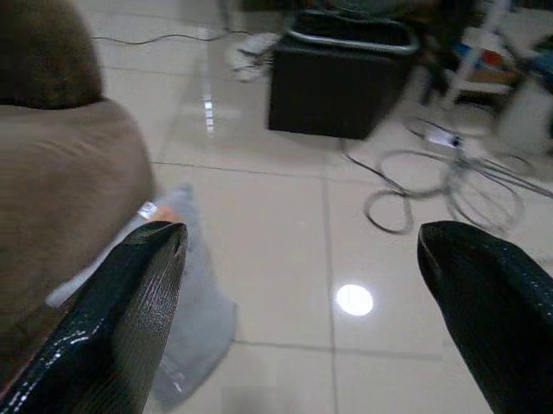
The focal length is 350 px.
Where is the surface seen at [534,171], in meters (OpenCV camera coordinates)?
(0.878, -0.115, 1.190)

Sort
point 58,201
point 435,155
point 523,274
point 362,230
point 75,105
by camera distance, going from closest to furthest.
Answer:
1. point 523,274
2. point 58,201
3. point 75,105
4. point 362,230
5. point 435,155

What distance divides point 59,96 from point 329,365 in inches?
31.03

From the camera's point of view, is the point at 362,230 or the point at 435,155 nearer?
the point at 362,230

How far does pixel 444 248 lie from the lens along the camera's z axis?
0.287ft

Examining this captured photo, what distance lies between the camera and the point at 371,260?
36.87 inches

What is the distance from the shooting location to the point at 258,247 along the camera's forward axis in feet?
3.09

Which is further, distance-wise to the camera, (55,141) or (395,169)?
(395,169)

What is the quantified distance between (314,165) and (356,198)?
180 mm

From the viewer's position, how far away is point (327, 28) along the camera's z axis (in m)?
1.05

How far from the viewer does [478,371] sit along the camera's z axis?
7.8cm

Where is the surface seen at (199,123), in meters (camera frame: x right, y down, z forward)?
(-0.270, -0.287, 1.241)

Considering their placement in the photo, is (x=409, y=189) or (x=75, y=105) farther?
(x=409, y=189)

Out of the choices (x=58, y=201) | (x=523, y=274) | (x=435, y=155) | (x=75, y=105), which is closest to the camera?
(x=523, y=274)

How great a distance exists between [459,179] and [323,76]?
21.80 inches

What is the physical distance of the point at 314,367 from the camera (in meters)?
0.77

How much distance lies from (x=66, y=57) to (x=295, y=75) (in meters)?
0.63

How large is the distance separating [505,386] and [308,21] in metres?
1.17

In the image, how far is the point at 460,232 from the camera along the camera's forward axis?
0.09 metres

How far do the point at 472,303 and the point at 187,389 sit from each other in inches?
30.08

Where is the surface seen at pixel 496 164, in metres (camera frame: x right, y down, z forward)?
(0.757, -0.140, 1.202)

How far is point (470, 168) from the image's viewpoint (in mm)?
1179

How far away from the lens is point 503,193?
1.11m
